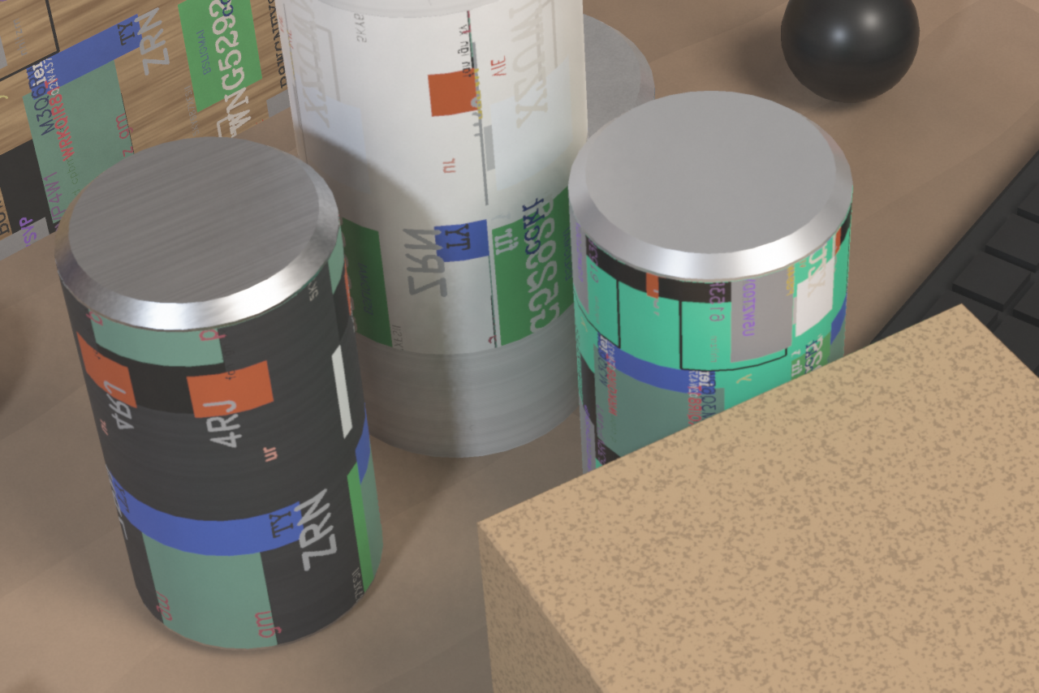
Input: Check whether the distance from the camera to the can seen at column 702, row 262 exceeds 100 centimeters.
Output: no
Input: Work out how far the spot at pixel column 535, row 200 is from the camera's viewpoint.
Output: 63.0 centimeters
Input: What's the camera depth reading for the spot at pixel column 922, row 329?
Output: 58.6 centimeters
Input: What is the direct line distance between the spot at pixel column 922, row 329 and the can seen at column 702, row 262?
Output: 6.2 centimeters
